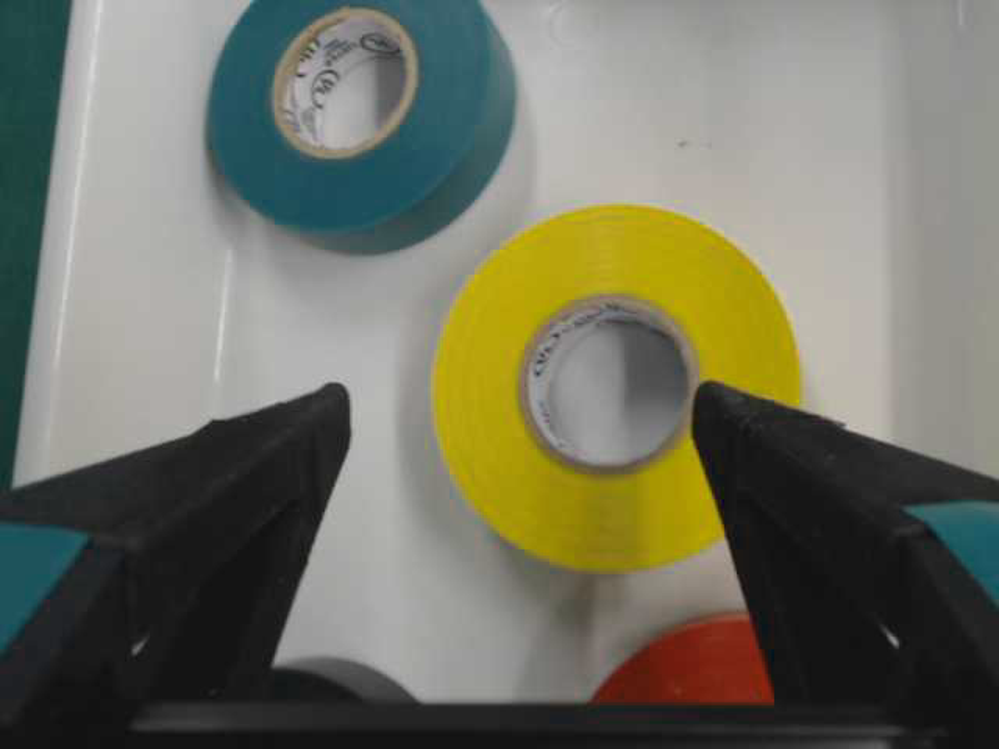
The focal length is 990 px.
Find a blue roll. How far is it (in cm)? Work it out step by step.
Position in the image: (376, 195)
Endpoints: (208, 126), (511, 126)
Apparent size = 511 - 208 = 303 px
Physical size ~ 7.3 cm
Distance from the camera = focal length * physical size / apparent size = 990 * 7.3 / 303 = 23.9 cm
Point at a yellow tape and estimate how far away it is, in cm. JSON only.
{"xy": [643, 515], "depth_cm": 19.0}
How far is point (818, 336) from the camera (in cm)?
20.4
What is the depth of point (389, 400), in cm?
23.2
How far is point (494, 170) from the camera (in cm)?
22.9
